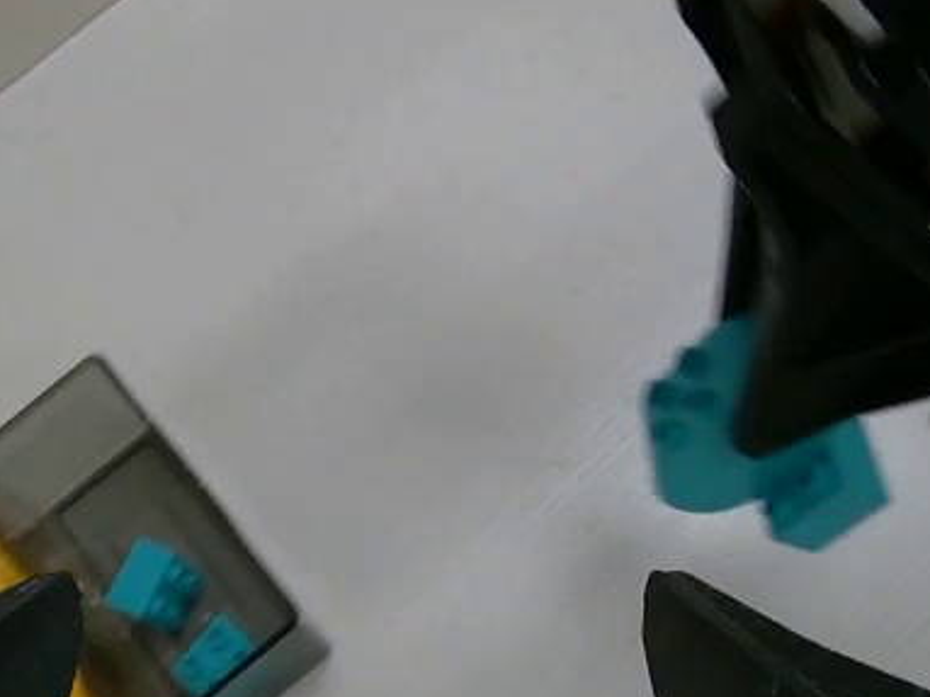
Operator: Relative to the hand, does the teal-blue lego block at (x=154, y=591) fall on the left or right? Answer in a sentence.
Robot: Relative to the gripper, the teal-blue lego block at (x=154, y=591) is on the left.
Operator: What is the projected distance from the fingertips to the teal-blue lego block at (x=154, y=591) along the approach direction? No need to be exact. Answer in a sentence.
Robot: The along-axis distance from the fingertips to the teal-blue lego block at (x=154, y=591) works out to 0.14 m.
